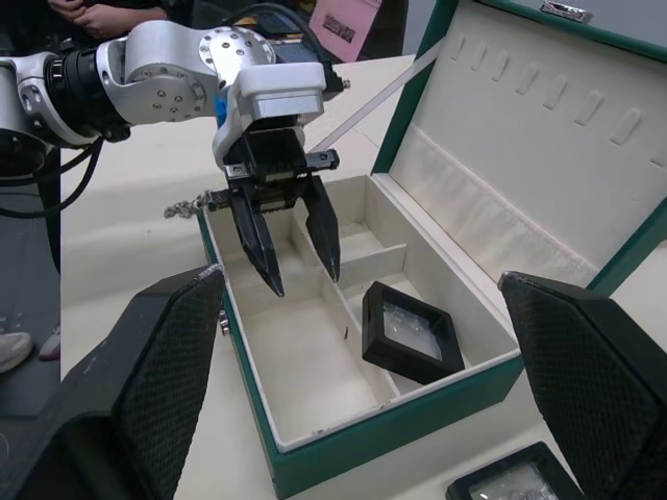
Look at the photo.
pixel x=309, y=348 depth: 30.9 centimetres
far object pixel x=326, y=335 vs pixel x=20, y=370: Pixel x=20, y=370
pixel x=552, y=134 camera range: 25.7 centimetres
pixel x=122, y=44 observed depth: 28.4 centimetres
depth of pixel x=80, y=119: 29.2 centimetres
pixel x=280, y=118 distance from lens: 21.9 centimetres
